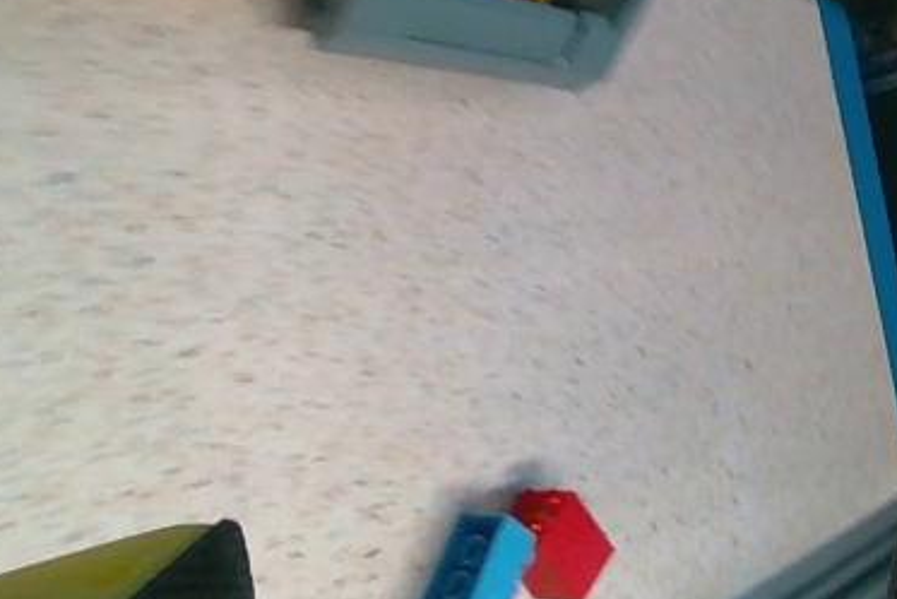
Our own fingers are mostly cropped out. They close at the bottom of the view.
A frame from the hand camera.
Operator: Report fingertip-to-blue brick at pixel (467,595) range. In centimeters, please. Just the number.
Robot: 30.4
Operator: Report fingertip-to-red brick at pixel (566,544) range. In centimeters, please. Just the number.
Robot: 33.3
